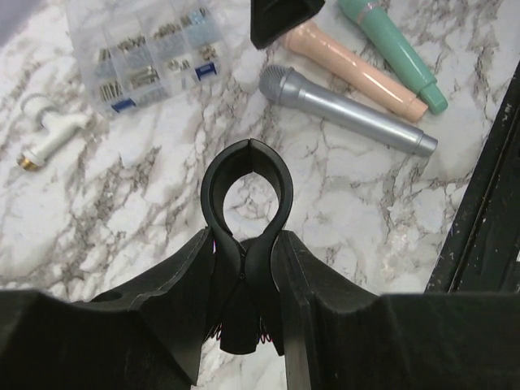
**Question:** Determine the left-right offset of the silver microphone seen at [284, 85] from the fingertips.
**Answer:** Right 0.035 m.

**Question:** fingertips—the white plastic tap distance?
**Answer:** 0.426 m.

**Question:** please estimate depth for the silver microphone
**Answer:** 0.395 m.

